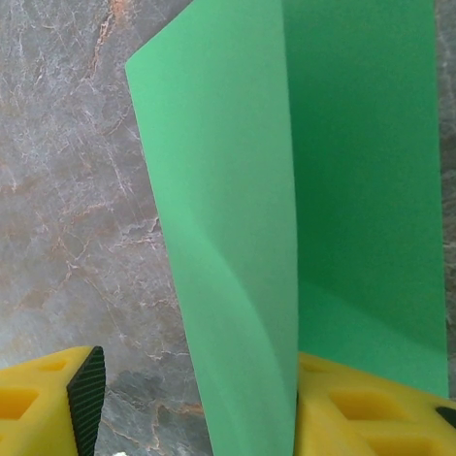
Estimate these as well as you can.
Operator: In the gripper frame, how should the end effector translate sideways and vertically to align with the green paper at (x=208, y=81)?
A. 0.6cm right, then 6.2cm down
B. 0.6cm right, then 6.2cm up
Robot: B. 0.6cm right, then 6.2cm up
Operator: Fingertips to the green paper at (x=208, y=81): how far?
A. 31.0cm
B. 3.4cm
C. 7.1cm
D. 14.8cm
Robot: C. 7.1cm
